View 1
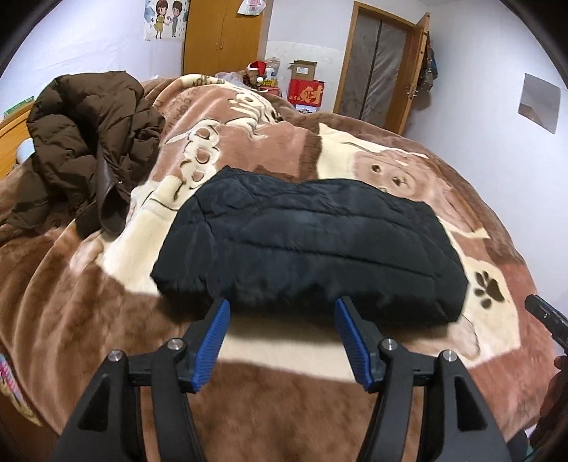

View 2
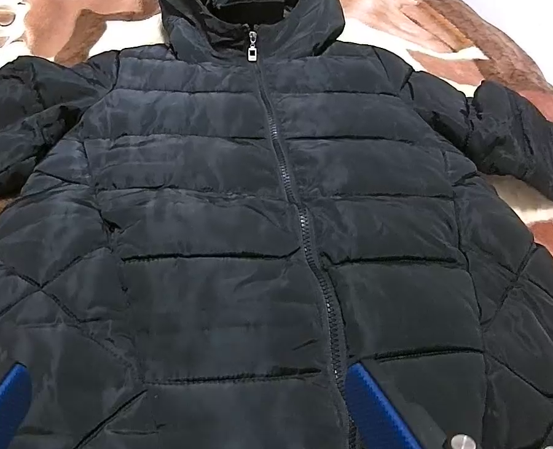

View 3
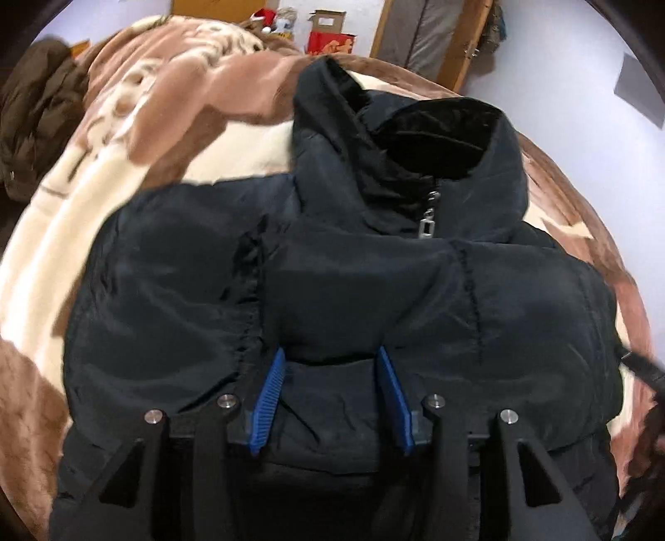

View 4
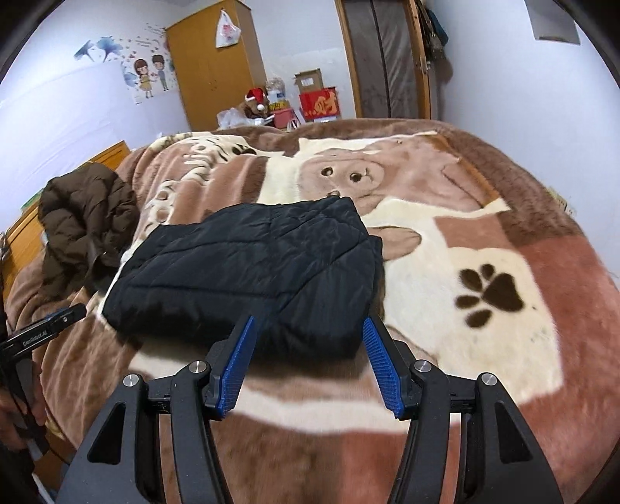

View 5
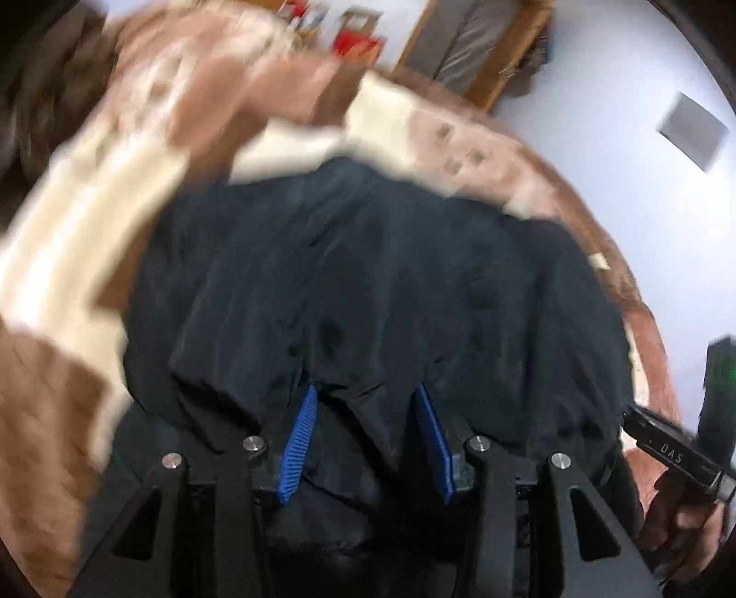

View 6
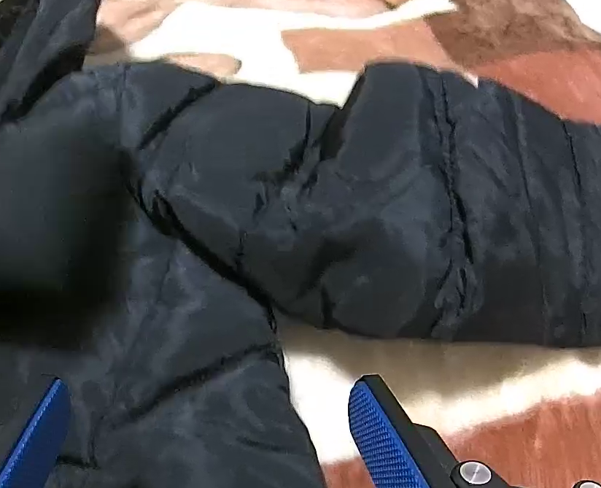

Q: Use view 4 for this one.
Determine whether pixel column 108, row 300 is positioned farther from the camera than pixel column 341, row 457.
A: Yes
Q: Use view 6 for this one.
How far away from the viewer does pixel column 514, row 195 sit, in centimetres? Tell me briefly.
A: The camera is 19.8 centimeters from pixel column 514, row 195.
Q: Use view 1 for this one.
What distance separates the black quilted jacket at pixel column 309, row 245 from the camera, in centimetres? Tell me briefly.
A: About 26.4 centimeters.
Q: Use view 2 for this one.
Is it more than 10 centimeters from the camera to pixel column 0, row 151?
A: Yes
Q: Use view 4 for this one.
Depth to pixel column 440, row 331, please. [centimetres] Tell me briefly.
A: Somewhere near 28.4 centimeters.
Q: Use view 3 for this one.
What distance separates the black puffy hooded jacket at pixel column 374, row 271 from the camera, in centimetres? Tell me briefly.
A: I'd say 12.4 centimeters.
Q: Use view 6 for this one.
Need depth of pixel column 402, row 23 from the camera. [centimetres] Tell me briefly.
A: It's about 41.7 centimeters away.
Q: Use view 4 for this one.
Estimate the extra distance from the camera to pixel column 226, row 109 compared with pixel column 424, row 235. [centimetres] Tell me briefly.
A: Close to 149.5 centimeters.
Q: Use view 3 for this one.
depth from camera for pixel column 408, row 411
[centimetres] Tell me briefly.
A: I'd say 6.9 centimeters.
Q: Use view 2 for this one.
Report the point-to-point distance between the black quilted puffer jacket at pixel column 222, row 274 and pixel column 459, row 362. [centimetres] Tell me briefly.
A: Close to 17.6 centimeters.
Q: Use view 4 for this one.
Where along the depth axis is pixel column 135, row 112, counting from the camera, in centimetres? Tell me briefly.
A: It's 130.2 centimeters away.
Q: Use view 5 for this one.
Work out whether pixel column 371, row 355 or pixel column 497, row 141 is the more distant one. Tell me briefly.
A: Pixel column 497, row 141 is farther.
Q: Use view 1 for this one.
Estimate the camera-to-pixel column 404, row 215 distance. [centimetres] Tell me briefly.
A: 33.2 centimeters.
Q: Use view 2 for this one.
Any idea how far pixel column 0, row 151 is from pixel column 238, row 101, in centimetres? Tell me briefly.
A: It comes to 25.5 centimeters.
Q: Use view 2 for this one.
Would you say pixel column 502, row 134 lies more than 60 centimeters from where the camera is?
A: No
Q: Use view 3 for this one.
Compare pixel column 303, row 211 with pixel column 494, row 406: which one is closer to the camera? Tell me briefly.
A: pixel column 494, row 406
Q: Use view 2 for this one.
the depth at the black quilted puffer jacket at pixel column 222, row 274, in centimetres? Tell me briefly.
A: I'd estimate 24.4 centimeters.
